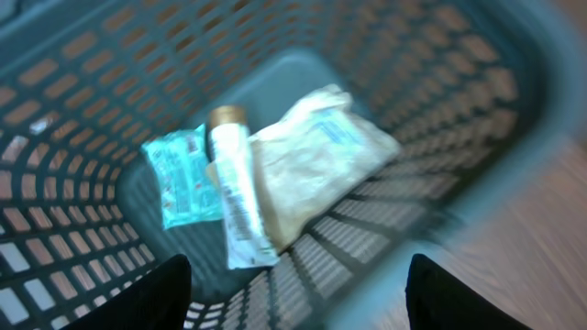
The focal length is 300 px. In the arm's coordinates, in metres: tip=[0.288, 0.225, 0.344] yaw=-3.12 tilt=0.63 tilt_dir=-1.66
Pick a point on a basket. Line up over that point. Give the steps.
Basket: pixel (121, 69)
Going straight down, the gripper lands at: (274, 228)
Error right in the image ≈ -0.149 m
Error up in the image ≈ 0.150 m
Image right, in the arm's axes = (cos(yaw), sin(yaw)) = (cos(-3.12), sin(-3.12)) = (-1.000, -0.022)
Image up, in the arm's axes = (-sin(yaw), cos(yaw)) = (0.022, -1.000)
Move = error right × image right + error up × image up = -0.149 × (-1.000, -0.022) + 0.150 × (0.022, -1.000) = (0.152, -0.147) m
Target = tip + move = (0.288, 0.225) + (0.152, -0.147) = (0.440, 0.078) m
Distance to move = √(0.152² + (-0.147)²) = 0.211 m
Lined up to begin with (within 0.02 m)? 0.211 ≥ 0.02, so no
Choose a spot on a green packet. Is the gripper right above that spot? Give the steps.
Green packet: pixel (174, 152)
Going straight down, the gripper lands at: (274, 228)
Error right in the image ≈ -0.136 m
Error up in the image ≈ 0.098 m
Image right, in the arm's axes = (cos(yaw), sin(yaw)) = (cos(-3.12), sin(-3.12)) = (-1.000, -0.022)
Image up, in the arm's axes = (-sin(yaw), cos(yaw)) = (0.022, -1.000)
Move = error right × image right + error up × image up = -0.136 × (-1.000, -0.022) + 0.098 × (0.022, -1.000) = (0.138, -0.095) m
Target = tip + move = (0.288, 0.225) + (0.138, -0.095) = (0.426, 0.130) m
Distance to move = √(0.138² + (-0.095)²) = 0.168 m
Lined up (within 0.02 m)? 0.168 ≥ 0.02, so no
